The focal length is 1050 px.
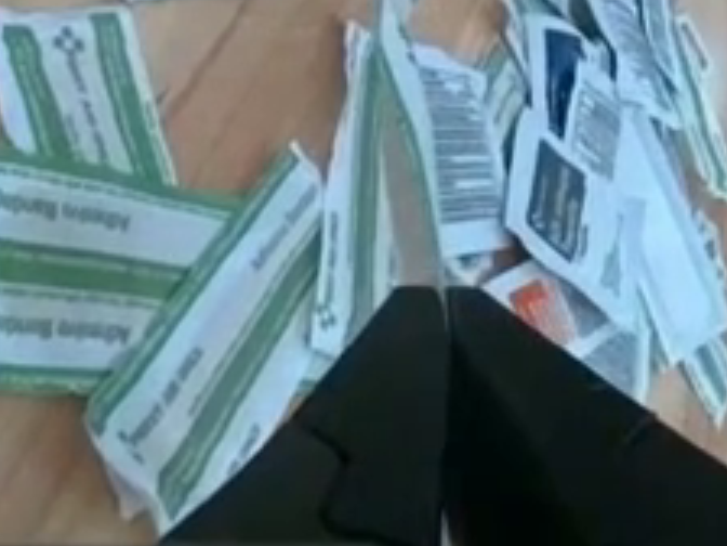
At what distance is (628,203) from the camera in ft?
1.11

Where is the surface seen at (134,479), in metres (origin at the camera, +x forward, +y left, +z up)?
(0.176, 0.038, -0.033)

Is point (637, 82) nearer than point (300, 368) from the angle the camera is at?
No

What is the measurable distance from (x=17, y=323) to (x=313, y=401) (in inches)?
4.08

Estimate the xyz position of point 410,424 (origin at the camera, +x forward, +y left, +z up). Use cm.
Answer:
(7.6, -0.3, -1.0)

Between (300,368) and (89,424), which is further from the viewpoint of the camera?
(300,368)

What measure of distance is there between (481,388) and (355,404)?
0.44 inches

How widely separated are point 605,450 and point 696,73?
0.40 metres

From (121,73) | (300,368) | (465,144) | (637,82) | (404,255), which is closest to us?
(121,73)

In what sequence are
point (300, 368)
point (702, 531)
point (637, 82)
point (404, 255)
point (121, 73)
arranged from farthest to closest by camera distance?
point (637, 82) > point (404, 255) > point (300, 368) > point (121, 73) > point (702, 531)

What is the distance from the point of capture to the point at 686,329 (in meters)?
0.35

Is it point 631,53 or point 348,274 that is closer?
point 348,274

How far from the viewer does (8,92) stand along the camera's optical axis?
0.576ft

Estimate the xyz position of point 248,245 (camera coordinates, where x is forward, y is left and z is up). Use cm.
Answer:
(21.3, 2.3, 0.6)

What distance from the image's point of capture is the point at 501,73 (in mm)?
315

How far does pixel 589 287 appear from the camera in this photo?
30.6cm

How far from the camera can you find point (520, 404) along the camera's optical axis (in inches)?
3.10

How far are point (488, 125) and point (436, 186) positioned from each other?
3.9cm

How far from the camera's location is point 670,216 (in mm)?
357

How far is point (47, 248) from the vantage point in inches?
6.91

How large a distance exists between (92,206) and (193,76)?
0.04 metres

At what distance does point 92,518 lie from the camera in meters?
0.18

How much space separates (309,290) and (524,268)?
0.291ft
